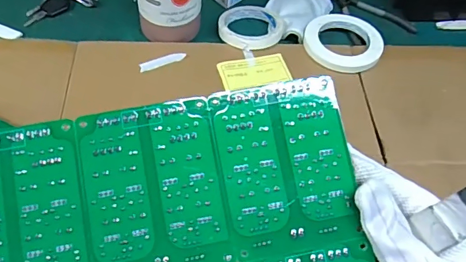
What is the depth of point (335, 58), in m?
0.631
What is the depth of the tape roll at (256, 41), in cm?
65.1
